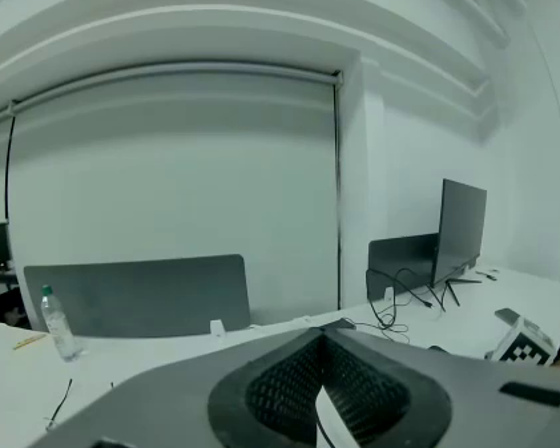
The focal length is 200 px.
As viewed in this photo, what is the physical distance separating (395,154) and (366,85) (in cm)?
31.7

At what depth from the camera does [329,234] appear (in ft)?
3.005

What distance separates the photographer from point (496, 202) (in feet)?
2.682

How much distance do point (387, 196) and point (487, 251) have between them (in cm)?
97.7

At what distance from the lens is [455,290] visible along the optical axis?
63.9cm

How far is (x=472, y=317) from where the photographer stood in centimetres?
44.3

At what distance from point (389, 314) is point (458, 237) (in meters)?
0.399

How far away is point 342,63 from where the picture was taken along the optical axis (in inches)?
29.64

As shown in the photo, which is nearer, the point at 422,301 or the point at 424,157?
the point at 422,301

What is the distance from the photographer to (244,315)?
1.950ft

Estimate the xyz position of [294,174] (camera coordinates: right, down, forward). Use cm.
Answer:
(6.0, -21.7, 87.0)

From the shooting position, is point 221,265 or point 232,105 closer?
point 221,265

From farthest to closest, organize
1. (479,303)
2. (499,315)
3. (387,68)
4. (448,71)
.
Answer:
(448,71) → (387,68) → (479,303) → (499,315)

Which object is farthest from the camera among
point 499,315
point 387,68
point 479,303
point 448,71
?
point 448,71

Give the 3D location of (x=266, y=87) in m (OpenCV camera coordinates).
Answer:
(-0.080, -0.613, 0.818)

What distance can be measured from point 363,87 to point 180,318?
1055mm

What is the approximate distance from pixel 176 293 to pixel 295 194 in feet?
1.943

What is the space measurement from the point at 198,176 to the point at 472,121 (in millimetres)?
1591

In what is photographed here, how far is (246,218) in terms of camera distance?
851mm

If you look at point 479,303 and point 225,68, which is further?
point 225,68

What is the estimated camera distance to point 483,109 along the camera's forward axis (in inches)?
31.72

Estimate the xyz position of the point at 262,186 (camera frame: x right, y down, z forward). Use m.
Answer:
(-0.075, -0.157, 0.852)

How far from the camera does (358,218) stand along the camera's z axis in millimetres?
774
